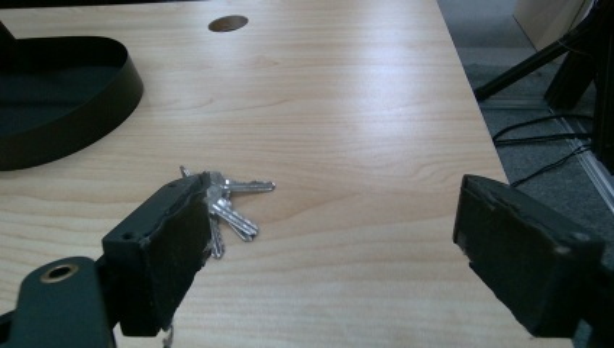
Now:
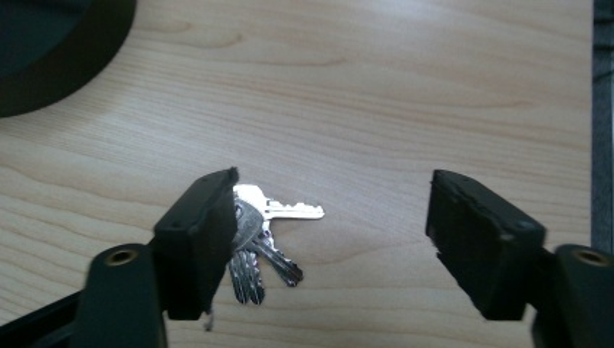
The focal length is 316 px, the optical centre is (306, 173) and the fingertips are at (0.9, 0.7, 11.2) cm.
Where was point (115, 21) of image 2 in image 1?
[125, 99]
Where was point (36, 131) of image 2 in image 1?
[55, 171]
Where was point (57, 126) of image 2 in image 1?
[71, 166]
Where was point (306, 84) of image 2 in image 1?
[259, 116]
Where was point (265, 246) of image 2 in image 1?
[226, 215]
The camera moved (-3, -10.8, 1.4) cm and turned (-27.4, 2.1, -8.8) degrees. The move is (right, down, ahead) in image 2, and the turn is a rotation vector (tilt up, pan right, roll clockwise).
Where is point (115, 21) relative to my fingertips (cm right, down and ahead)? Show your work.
In image 1: (125, 99)
Lens distortion: small
Corrected for the turn = (125, 99) rotated by (27.4, -2.1, 8.8) degrees = (80, -145)
Parallax in y = -145 - 21 = -166 px
Pixels from centre = -145 - 173 = -318 px
Depth = (focal length * move down - pixels from centre * move ahead) / parallax = (316 * (-10.8) - (-318) * 1.4) / (-166) = (-3412.8 - (-445.2)) / (-166) = -2967.6 / (-166) = 17.9 cm
Right of the camera: about -11.0 cm
Down from the camera: about -8.7 cm
Offset = (right, down, depth) - fingertips = (-11.0, -8.7, 17.9) - (0.9, 0.7, 11.2) = (-11.9, -9.4, 6.7) cm
Is that point where the fingertips would close? no
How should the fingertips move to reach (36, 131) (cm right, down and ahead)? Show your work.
In image 1: (55, 171)
Lens distortion: small
Corrected for the turn = (55, 171) rotated by (27.4, -2.1, 8.8) degrees = (7, -47)
Parallax in y = -47 - 131 = -178 px
Pixels from centre = -47 - 173 = -220 px
Depth = (focal length * move down - pixels from centre * move ahead) / parallax = (316 * (-10.8) - (-220) * 1.4) / (-178) = (-3412.8 - (-308)) / (-178) = -3104.8 / (-178) = 17.4 cm
Right of the camera: about -15.0 cm
Down from the camera: about -2.4 cm
Offset = (right, down, depth) - fingertips = (-15.0, -2.4, 17.4) - (0.9, 0.7, 11.2) = (-15.9, -3.1, 6.2) cm
Is that point where the fingertips would close? no
